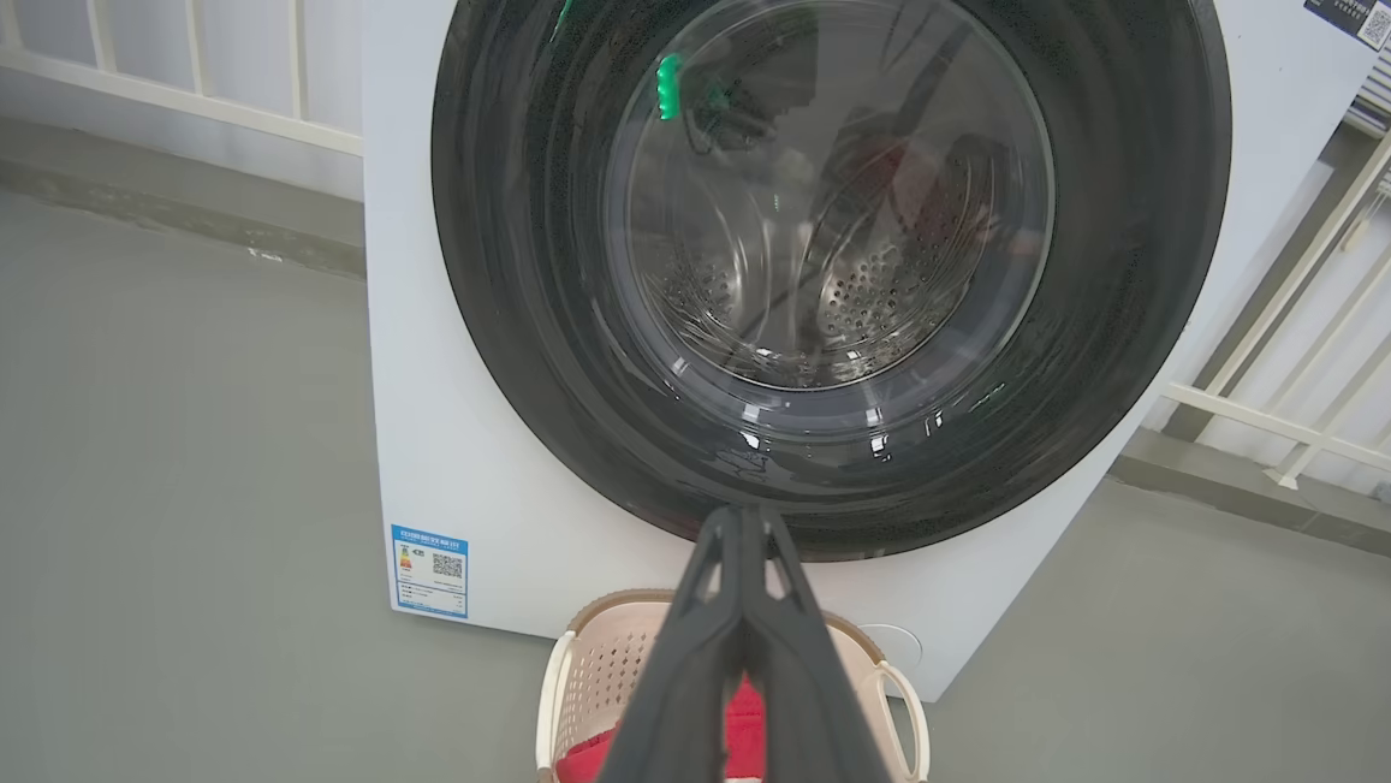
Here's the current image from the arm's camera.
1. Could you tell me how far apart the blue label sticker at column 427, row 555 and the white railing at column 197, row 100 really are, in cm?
91.3 cm
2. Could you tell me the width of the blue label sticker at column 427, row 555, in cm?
6.3 cm
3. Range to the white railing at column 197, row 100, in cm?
84.7 cm
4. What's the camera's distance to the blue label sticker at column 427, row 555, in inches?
19.1 in
